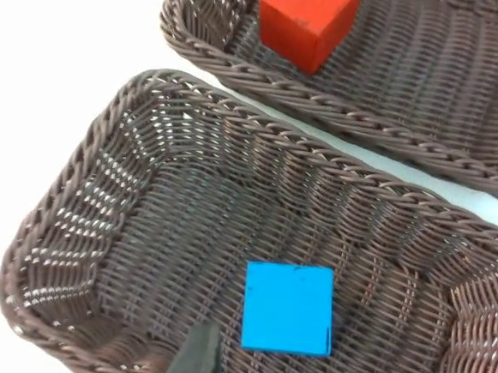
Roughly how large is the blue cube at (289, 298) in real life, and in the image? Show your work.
Physical span: about 4.9 cm
Endpoints: (285, 352), (292, 265)
Span in pixels = sqrt((292 - 285)^2 + (352 - 265)^2) = 87 px
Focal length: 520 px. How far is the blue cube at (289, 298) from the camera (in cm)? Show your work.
Distance from the camera = focal length * physical span / span in pixels = 520 * 4.9 / 87 = 29.3 cm
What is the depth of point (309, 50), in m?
0.36
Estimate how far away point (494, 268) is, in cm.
31.3
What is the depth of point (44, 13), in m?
0.43
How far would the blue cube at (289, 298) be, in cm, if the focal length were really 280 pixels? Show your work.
Distance from the camera = focal length * physical span / span in pixels = 280 * 4.9 / 87 = 15.8 cm
